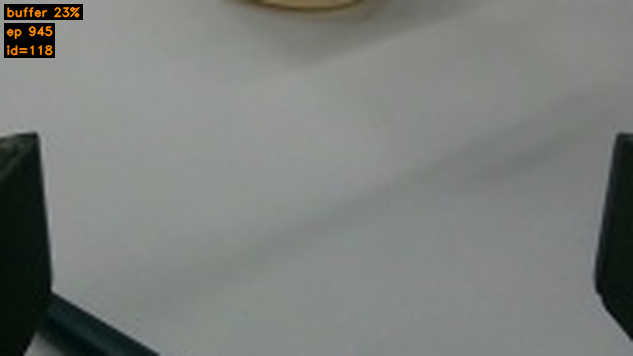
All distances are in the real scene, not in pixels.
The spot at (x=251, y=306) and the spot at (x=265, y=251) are 0.8 inches apart.
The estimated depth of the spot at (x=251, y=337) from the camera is 8.2 inches.
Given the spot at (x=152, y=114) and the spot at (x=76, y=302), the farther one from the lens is the spot at (x=152, y=114).
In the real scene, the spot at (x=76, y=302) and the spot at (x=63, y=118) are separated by 3.1 inches, point to point.
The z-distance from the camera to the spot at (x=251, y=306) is 8.5 inches.
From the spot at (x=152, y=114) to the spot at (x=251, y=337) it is 3.8 inches.
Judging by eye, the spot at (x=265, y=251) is 9.0 inches from the camera.
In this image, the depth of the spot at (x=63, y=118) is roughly 10.1 inches.
